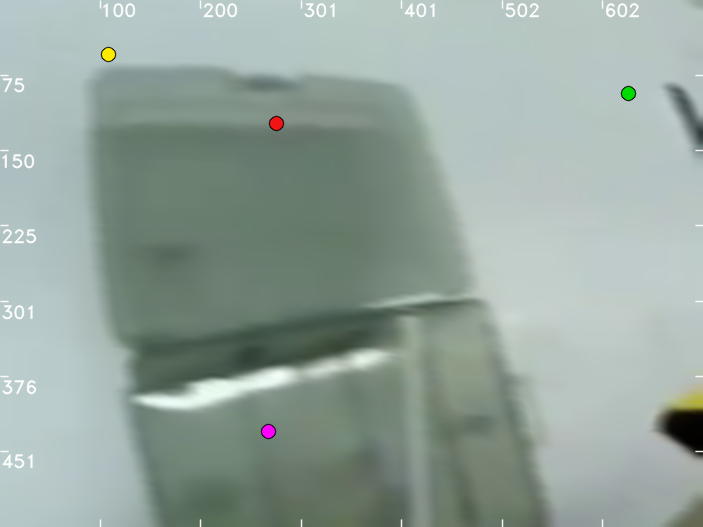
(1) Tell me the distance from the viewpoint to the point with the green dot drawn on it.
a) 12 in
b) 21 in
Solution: b
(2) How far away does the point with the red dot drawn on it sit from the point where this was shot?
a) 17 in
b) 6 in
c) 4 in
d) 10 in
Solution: d
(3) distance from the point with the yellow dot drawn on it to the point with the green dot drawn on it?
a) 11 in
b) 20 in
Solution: b
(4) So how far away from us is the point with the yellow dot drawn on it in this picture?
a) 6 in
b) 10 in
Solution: b
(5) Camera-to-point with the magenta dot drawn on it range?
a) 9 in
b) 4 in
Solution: a
